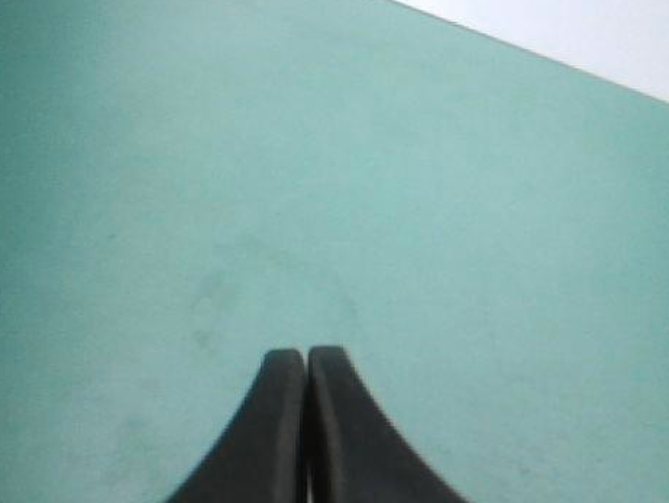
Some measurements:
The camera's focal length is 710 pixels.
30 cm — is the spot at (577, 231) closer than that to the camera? no
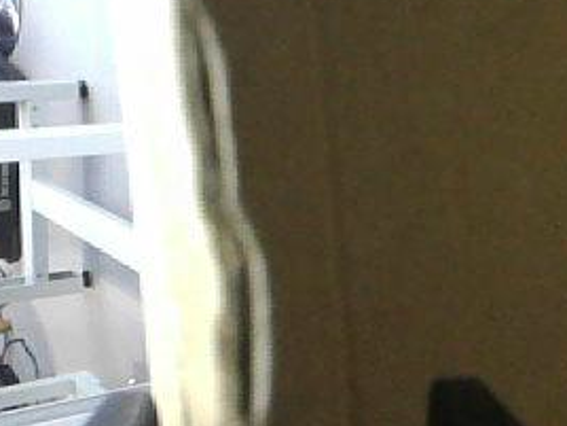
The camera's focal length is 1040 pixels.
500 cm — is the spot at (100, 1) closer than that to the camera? yes
